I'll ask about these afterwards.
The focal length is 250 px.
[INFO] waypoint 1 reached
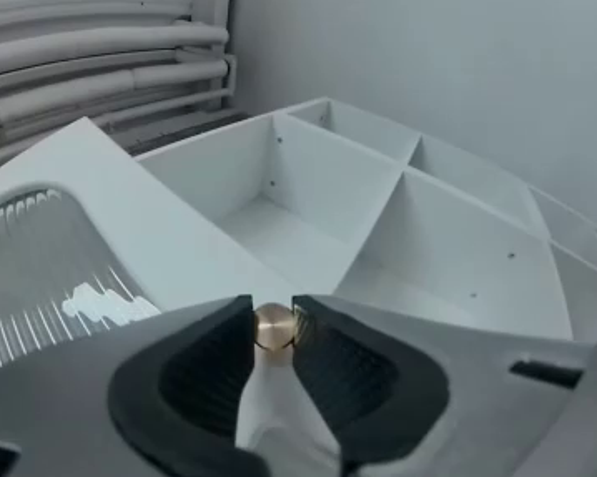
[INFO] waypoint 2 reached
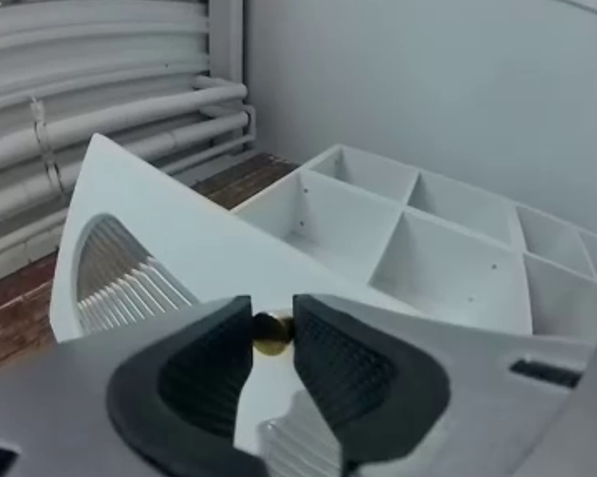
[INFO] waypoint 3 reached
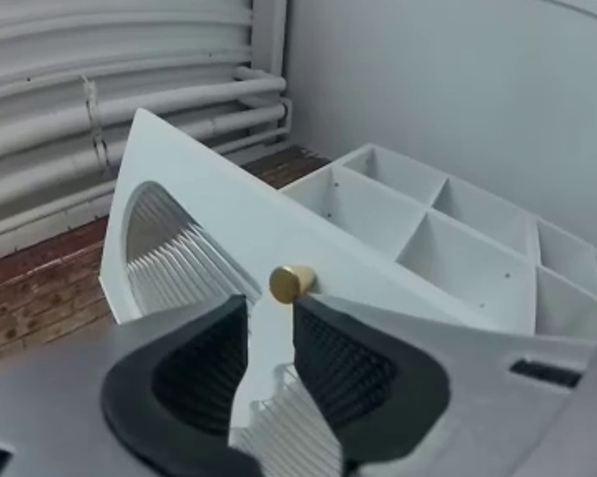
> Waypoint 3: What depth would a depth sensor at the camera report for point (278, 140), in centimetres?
160.7
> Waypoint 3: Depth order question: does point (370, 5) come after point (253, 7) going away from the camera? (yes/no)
no
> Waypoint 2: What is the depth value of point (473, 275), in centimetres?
61.7
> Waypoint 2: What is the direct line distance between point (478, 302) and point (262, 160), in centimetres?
127.1
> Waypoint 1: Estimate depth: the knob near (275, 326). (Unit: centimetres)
11.4
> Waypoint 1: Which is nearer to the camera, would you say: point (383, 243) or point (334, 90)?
point (383, 243)
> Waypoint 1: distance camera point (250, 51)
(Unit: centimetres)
103.7
